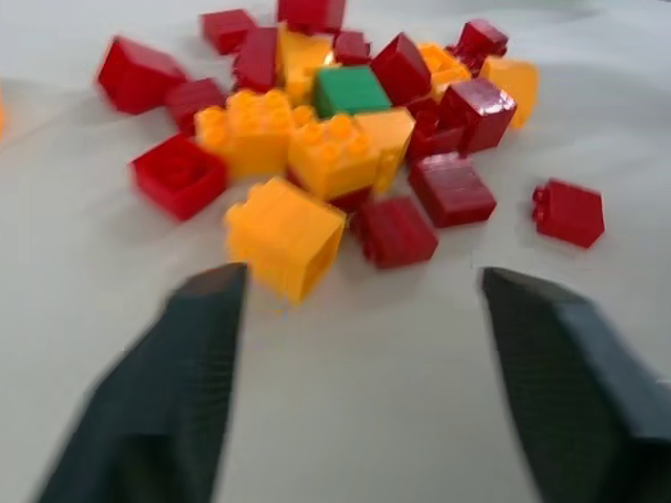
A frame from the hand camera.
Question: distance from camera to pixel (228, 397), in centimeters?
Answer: 8.4 cm.

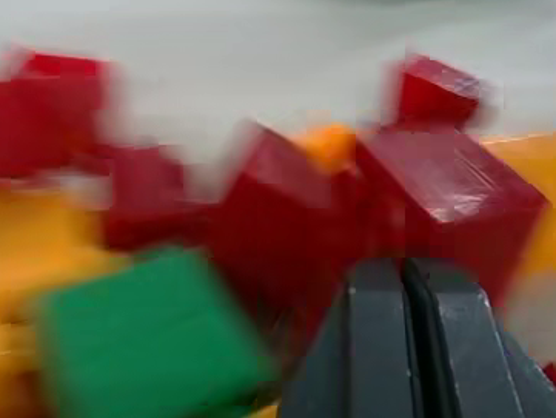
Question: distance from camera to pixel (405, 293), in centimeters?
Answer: 7.6 cm.

